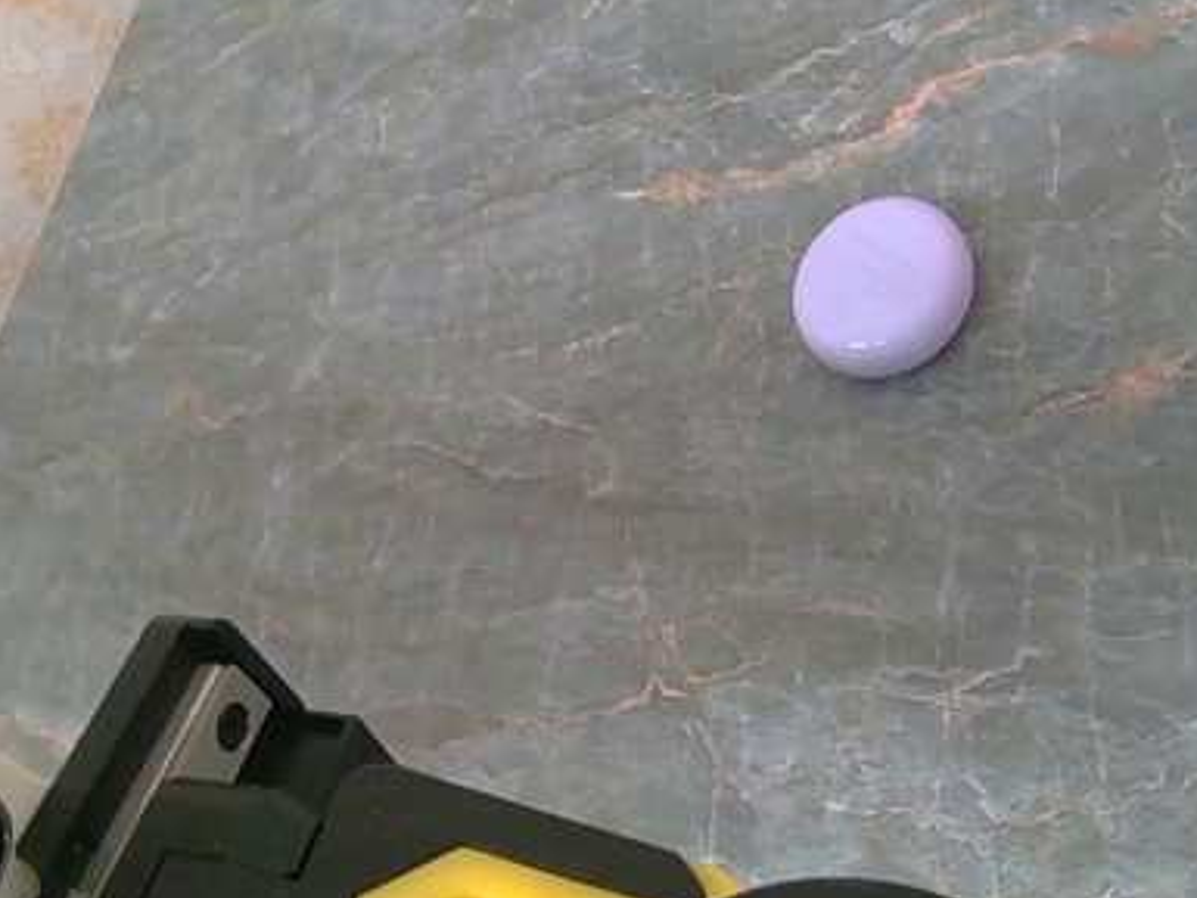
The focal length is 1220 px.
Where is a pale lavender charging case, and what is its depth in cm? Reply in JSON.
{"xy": [881, 290], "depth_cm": 31.9}
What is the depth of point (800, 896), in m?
0.102
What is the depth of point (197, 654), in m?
0.147
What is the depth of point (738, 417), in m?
0.358
